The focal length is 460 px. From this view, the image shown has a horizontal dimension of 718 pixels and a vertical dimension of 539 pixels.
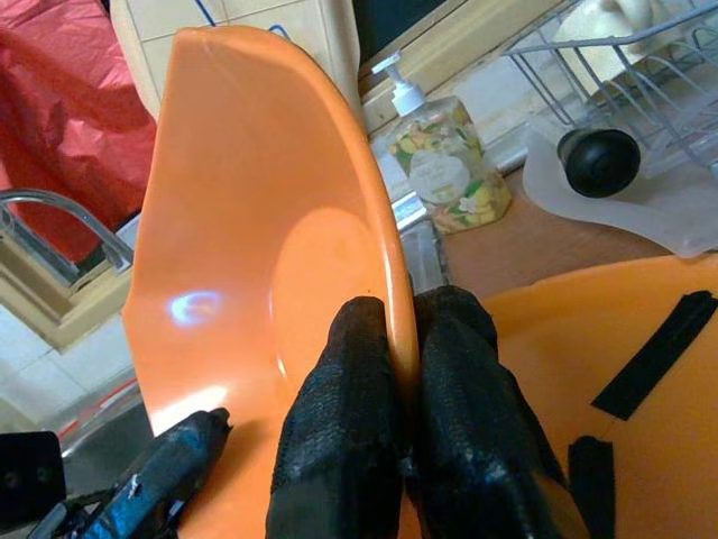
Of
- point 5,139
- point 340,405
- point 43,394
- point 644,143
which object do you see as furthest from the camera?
point 43,394

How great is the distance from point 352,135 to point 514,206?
0.376 meters

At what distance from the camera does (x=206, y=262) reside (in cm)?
22.8

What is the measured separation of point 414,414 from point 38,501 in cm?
23.4

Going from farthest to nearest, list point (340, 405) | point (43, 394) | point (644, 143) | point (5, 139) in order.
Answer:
1. point (43, 394)
2. point (5, 139)
3. point (644, 143)
4. point (340, 405)

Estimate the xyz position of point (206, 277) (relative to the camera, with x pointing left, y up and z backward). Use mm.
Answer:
(78, -6, -231)

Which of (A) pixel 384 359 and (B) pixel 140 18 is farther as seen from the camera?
(B) pixel 140 18

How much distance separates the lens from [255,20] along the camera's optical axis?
497 millimetres

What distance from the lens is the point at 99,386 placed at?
2.573 ft

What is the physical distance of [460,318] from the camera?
0.267ft

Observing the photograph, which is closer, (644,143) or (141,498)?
(141,498)

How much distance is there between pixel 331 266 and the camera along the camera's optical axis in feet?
0.556

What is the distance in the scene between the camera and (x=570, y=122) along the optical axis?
42.3cm

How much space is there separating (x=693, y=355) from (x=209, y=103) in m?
0.229

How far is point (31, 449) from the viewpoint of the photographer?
22.4cm

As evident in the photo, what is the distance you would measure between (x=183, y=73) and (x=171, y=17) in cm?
44.9

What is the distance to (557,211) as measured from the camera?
0.338 metres

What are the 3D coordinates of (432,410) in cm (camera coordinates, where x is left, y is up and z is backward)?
(-1.0, -2.0, -6.4)

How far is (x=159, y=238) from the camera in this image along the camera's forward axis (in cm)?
22.4

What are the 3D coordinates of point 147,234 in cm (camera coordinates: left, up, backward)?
(10.5, 1.6, -22.2)

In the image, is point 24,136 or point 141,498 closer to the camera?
point 141,498

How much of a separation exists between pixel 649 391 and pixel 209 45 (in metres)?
0.223

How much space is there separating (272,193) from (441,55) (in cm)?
38.9
